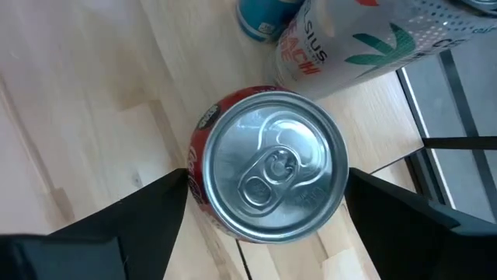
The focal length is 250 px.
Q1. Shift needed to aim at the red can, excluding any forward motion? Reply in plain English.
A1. For a straight-on approach to the red can, shift the end effector 3 millimetres to the left and 11 millimetres up.

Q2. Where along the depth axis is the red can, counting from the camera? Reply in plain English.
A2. Measured from the camera, the red can is 92 millimetres away.

